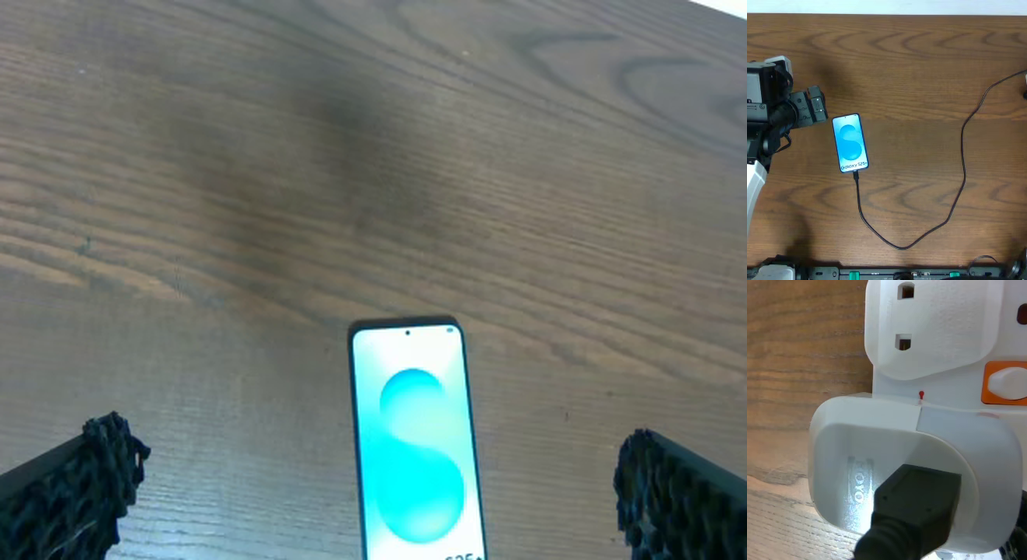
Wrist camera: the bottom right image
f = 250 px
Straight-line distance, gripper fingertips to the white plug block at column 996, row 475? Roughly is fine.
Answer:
About 5 centimeters.
